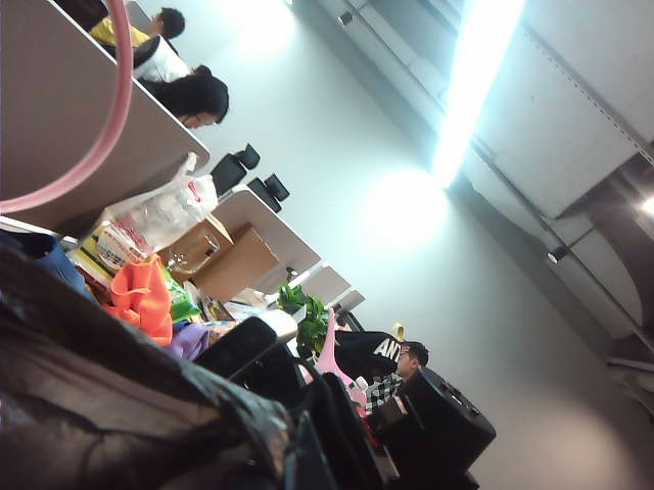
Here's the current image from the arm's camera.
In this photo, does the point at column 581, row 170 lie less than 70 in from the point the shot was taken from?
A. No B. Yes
A
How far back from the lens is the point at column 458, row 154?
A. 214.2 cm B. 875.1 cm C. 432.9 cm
C
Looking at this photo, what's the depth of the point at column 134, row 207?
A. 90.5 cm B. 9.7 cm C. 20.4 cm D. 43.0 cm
A
